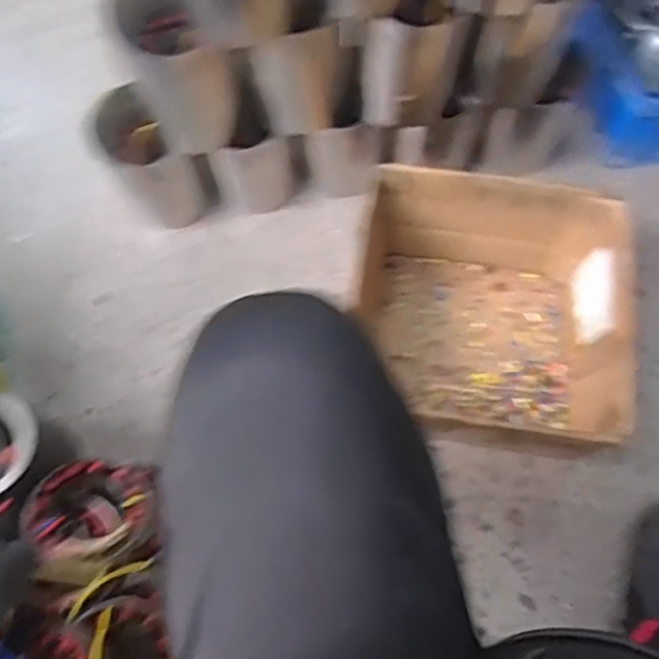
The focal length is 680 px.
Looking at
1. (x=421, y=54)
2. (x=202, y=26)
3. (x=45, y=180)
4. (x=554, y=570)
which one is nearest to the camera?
(x=202, y=26)

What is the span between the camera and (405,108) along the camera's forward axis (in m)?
0.796

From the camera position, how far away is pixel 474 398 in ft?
2.735

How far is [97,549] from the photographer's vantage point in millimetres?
666

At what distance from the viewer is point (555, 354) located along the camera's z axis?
2.822ft

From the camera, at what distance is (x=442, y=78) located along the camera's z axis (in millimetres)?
758

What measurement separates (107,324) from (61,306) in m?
0.068

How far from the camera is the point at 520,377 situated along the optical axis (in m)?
0.841

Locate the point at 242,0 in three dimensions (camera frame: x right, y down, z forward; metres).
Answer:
(-0.080, -0.299, 0.616)

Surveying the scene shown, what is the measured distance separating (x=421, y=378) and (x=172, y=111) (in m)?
0.428

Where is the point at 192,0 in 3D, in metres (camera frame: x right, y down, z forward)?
(-0.124, -0.298, 0.614)

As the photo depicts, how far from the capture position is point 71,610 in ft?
2.253

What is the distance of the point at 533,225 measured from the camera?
82.4cm

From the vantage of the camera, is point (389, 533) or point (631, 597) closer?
point (389, 533)

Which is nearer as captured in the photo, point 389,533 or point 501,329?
point 389,533

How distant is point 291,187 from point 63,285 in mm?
336

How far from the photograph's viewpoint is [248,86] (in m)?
0.736

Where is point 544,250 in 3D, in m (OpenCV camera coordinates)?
(0.270, -0.099, 0.851)

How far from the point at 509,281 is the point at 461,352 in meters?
0.121

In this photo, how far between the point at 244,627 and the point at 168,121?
22.82 inches

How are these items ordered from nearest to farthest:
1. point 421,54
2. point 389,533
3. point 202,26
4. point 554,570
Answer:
1. point 389,533
2. point 202,26
3. point 421,54
4. point 554,570

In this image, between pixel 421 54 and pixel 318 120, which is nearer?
pixel 421 54

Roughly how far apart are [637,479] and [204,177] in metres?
0.664
